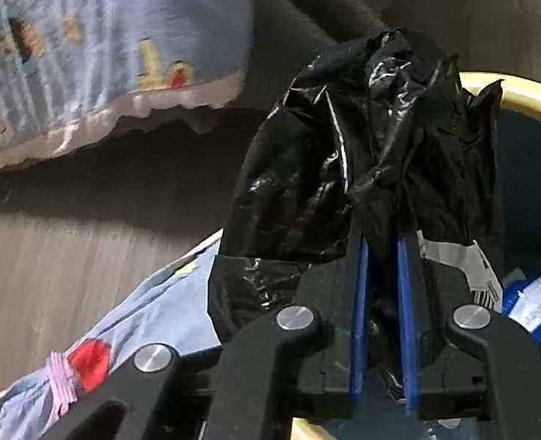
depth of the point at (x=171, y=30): 278 mm.
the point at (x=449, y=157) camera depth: 115 mm.
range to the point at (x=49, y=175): 1217 mm.
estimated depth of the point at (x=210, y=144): 829 mm.
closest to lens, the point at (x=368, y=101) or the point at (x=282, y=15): The point at (x=368, y=101).
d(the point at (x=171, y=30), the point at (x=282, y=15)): 143 mm.
